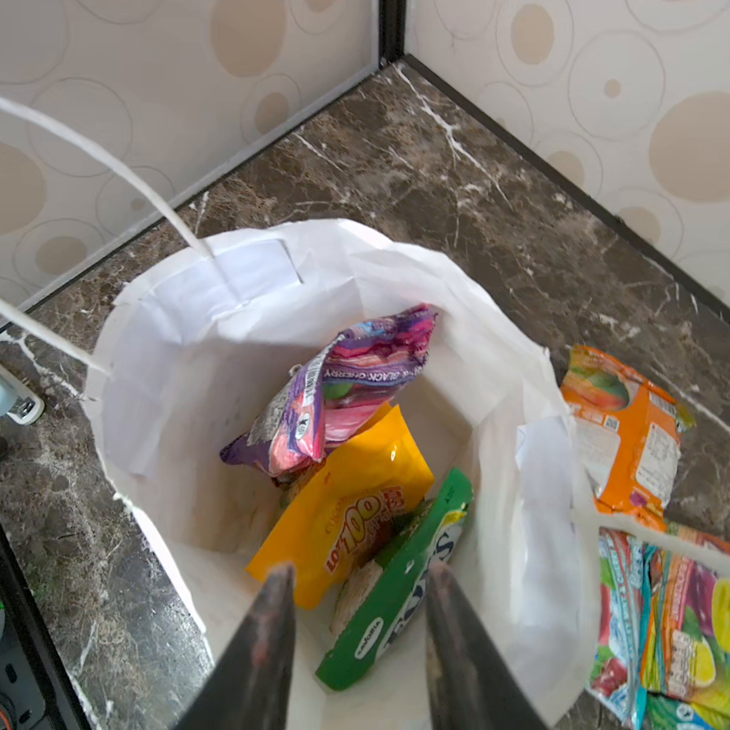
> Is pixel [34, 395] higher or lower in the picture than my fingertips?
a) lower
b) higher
b
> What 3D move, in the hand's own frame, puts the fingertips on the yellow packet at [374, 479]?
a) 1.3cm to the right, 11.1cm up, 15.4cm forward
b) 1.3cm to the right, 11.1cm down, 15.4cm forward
b
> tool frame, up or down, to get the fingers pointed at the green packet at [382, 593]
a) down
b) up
a
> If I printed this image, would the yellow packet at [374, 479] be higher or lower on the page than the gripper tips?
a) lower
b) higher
b
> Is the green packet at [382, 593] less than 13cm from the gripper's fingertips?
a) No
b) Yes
a
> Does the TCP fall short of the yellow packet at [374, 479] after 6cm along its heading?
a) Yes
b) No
a
